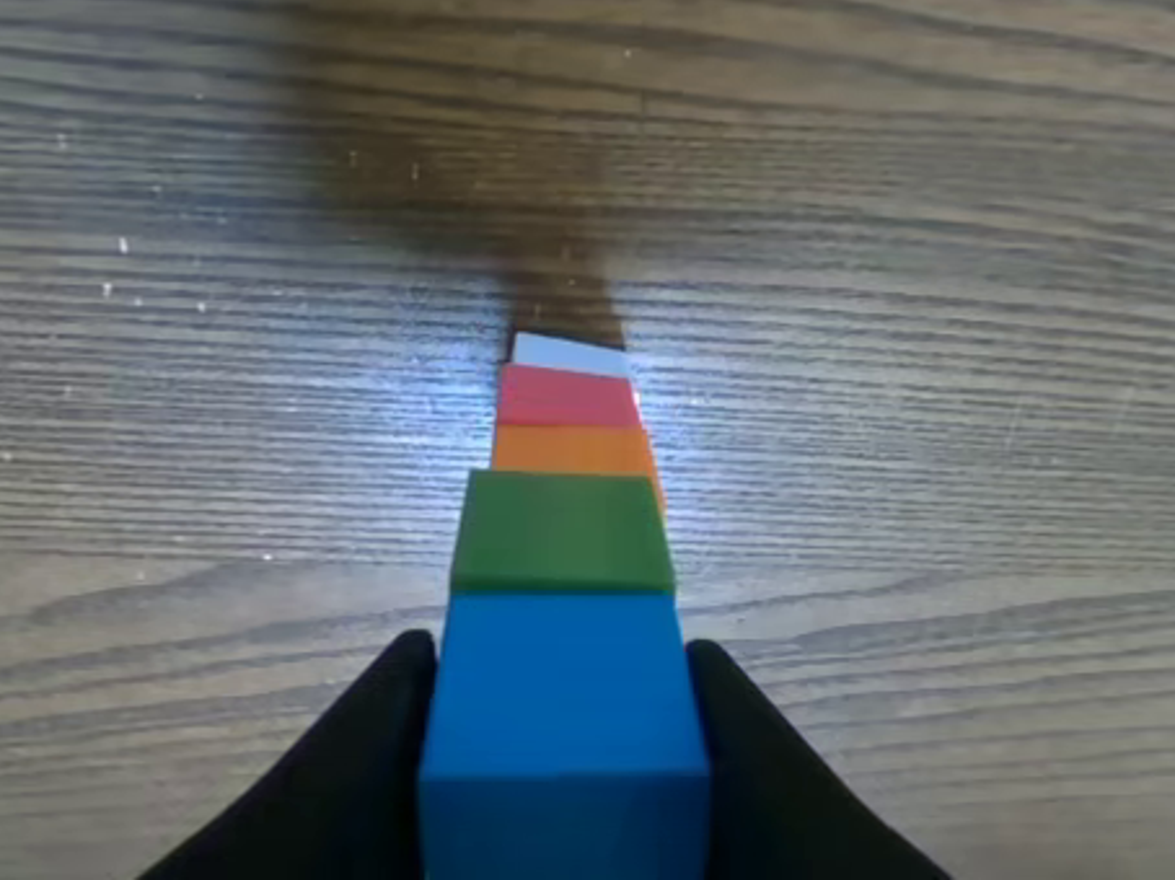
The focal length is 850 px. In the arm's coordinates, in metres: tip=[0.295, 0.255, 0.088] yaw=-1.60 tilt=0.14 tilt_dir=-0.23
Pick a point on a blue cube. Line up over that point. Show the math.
Blue cube: pixel (565, 723)
Spot straight below the gripper: (557, 683)
Gap right in the picture ≈ 0.000 m
Gap up in the picture ≈ 0.008 m (as if seen from straight overhead; perspective puts the point's pixel below the landing spot)
Picture right, in the arm's axes = (cos(yaw), sin(yaw)) = (cos(-1.60), sin(-1.60)) = (-0.029, -1.000)
Picture up, in the arm's axes = (-sin(yaw), cos(yaw)) = (1.000, -0.029)
Move = gap right * picture right + gap up * picture up = 0.000 * (-0.029, -1.000) + 0.008 * (1.000, -0.029) = (0.008, 0.000) m
New position = tip + move = (0.295, 0.255) + (0.008, 0.000) = (0.303, 0.255) m
Distance to move = sqrt(0.008^2 + 0.000^2) = 0.008 m
Lined up before moving (within 0.02 m)? 0.008 < 0.02, so yes
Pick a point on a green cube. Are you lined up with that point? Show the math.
Green cube: pixel (560, 534)
Spot straight below the gripper: (557, 683)
Gap right in the picture ≈ 0.000 m
Gap up in the picture ≈ 0.013 m
Picture right, in the arm's axes = (cos(yaw), sin(yaw)) = (cos(-1.60), sin(-1.60)) = (-0.029, -1.000)
Picture up, in the arm's axes = (-sin(yaw), cos(yaw)) = (1.000, -0.029)
Move = gap right * picture right + gap up * picture up = 0.000 * (-0.029, -1.000) + 0.013 * (1.000, -0.029) = (0.013, 0.000) m
New position = tip + move = (0.295, 0.255) + (0.013, 0.000) = (0.308, 0.255) m
Distance to move = sqrt(0.013^2 + 0.000^2) = 0.013 m
Lined up (within 0.02 m)? 0.013 < 0.02, so yes
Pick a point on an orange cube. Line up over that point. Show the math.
Orange cube: pixel (573, 451)
Spot straight below the gripper: (557, 683)
Gap right in the picture ≈ 0.003 m
Gap up in the picture ≈ 0.012 m
Picture right, in the arm's axes = (cos(yaw), sin(yaw)) = (cos(-1.60), sin(-1.60)) = (-0.029, -1.000)
Picture up, in the arm's axes = (-sin(yaw), cos(yaw)) = (1.000, -0.029)
Move = gap right * picture right + gap up * picture up = 0.003 * (-0.029, -1.000) + 0.012 * (1.000, -0.029) = (0.012, -0.003) m
New position = tip + move = (0.295, 0.255) + (0.012, -0.003) = (0.307, 0.252) m
Distance to move = sqrt(0.012^2 + (-0.003)^2) = 0.012 m
Lined up before moving (within 0.02 m)? 0.012 < 0.02, so yes
